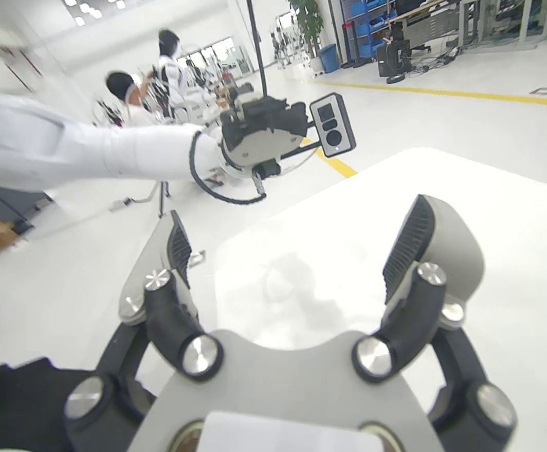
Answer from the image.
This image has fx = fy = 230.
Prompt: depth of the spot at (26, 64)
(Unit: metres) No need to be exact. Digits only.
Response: 4.63

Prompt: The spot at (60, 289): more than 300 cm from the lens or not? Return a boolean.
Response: False

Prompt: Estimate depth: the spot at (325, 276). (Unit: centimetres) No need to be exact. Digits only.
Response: 39

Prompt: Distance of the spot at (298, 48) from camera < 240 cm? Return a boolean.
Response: False

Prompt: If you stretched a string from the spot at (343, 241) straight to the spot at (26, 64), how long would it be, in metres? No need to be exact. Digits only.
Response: 7.45

